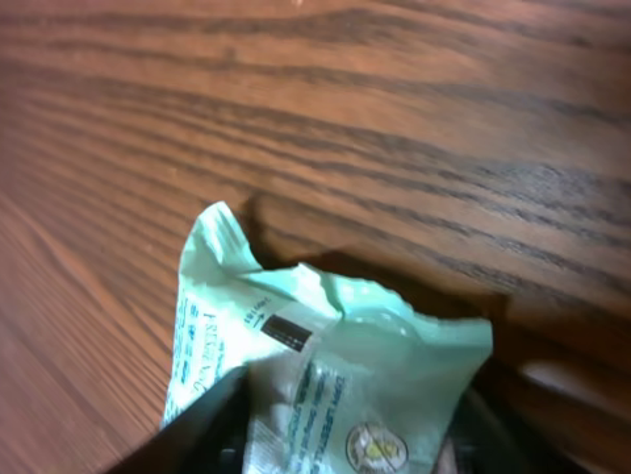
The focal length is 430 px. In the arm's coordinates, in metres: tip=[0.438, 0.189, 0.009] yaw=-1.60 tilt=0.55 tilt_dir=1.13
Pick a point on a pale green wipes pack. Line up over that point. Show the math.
Pale green wipes pack: pixel (363, 366)
Going straight down, the gripper lands at: (348, 391)
Offset right in the image ≈ 0.006 m
Offset up in the image ≈ 0.011 m
Image right, in the arm's axes = (cos(yaw), sin(yaw)) = (cos(-1.60), sin(-1.60)) = (-0.029, -1.000)
Image up, in the arm's axes = (-sin(yaw), cos(yaw)) = (1.000, -0.029)
Move = offset right × image right + offset up × image up = 0.006 × (-0.029, -1.000) + 0.011 × (1.000, -0.029) = (0.011, -0.006) m
New position = tip + move = (0.438, 0.189) + (0.011, -0.006) = (0.449, 0.183) m
Distance to move = √(0.011² + (-0.006)²) = 0.013 m
Already lined up (within 0.02 m)? 0.013 < 0.02, so yes
